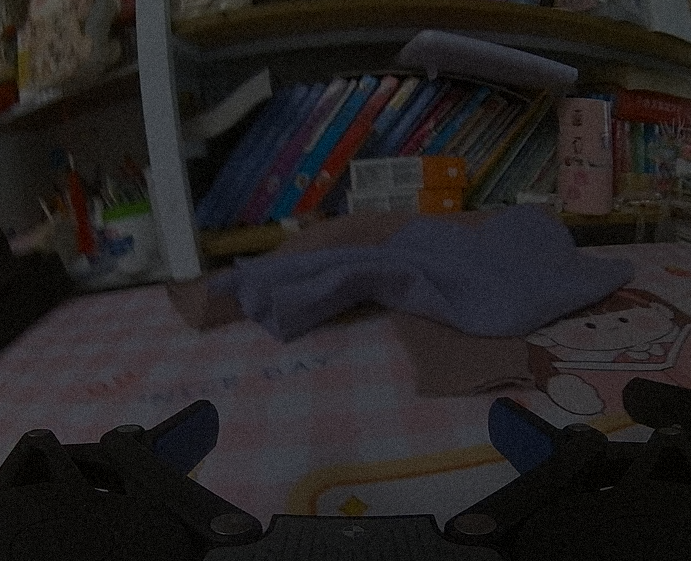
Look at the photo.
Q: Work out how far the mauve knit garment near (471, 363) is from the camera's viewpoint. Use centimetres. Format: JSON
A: {"result_cm": 25.5}
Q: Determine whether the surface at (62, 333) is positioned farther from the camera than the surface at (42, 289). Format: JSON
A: {"result": false}
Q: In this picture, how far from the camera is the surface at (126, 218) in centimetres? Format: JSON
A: {"result_cm": 52.5}
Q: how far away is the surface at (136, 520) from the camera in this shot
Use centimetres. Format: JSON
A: {"result_cm": 5.4}
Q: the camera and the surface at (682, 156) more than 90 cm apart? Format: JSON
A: {"result": false}
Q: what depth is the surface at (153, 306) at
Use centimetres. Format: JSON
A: {"result_cm": 42.6}
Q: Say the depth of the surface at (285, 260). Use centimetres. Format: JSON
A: {"result_cm": 34.7}
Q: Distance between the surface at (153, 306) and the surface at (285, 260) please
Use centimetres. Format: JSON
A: {"result_cm": 18.5}
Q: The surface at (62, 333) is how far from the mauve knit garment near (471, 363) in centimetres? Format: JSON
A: {"result_cm": 41.4}
